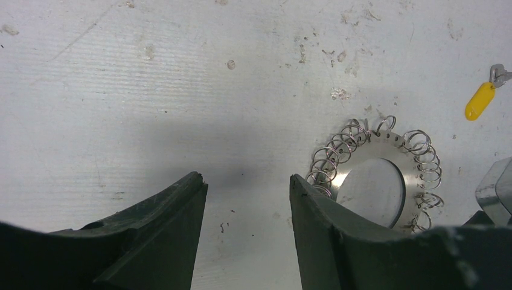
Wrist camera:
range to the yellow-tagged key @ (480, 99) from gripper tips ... 30 centimeters
